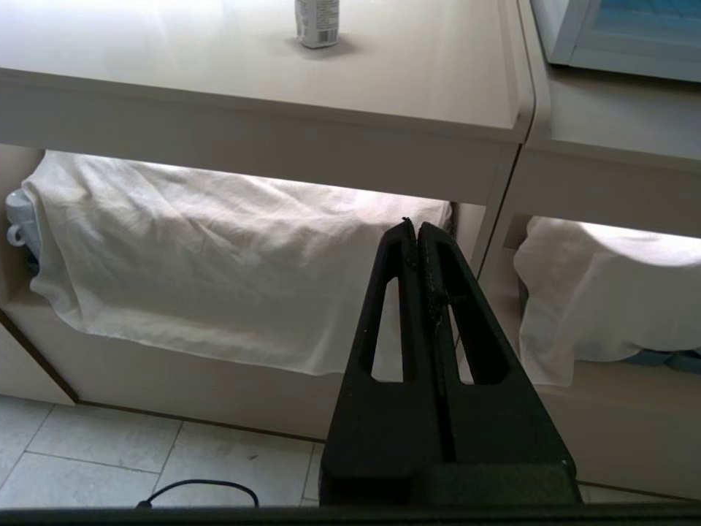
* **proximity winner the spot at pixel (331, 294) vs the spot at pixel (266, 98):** the spot at pixel (266, 98)
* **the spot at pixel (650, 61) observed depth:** 49.0 centimeters
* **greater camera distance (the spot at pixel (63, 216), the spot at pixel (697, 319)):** the spot at pixel (63, 216)
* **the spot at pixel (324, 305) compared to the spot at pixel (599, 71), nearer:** the spot at pixel (599, 71)
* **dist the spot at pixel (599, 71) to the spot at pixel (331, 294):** 50.2 centimeters
